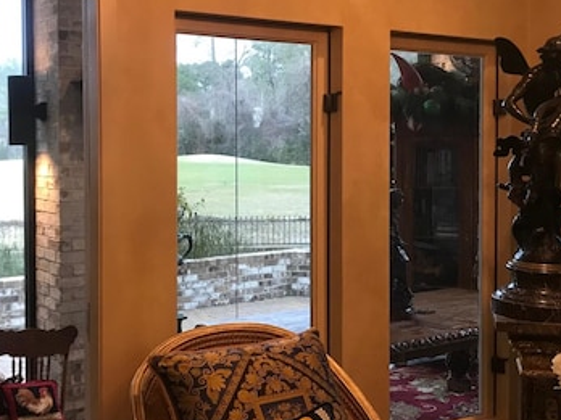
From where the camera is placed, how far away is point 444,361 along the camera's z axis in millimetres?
3947

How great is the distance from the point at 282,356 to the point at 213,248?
72cm

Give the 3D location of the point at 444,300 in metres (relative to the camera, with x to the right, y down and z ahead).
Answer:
(0.76, 0.42, 3.93)

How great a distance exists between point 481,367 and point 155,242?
1921 mm

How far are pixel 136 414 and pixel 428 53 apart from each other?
2115 millimetres

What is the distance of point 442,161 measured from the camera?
3.85 metres

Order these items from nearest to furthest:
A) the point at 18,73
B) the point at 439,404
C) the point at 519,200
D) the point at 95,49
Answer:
the point at 95,49, the point at 519,200, the point at 439,404, the point at 18,73

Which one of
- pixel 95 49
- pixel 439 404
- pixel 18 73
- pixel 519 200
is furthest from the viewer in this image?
pixel 18 73

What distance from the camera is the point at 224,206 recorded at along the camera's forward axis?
3244mm

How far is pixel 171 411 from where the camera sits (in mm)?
2543

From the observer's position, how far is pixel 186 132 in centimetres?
311

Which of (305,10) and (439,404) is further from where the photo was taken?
(439,404)

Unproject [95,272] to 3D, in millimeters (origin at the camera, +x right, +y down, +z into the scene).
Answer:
(-617, 209, 2790)

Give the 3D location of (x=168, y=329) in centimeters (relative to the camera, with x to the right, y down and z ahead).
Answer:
(-39, 42, 295)

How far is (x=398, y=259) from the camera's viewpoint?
12.2 ft

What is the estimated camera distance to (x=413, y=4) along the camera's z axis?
3.56m

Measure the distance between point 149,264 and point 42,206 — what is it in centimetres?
250

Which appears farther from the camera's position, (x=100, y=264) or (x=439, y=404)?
(x=439, y=404)

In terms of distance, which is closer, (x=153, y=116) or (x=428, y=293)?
(x=153, y=116)

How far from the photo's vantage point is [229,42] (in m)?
3.17

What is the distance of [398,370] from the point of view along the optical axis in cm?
377

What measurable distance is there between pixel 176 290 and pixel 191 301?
0.21m

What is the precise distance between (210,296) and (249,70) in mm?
894
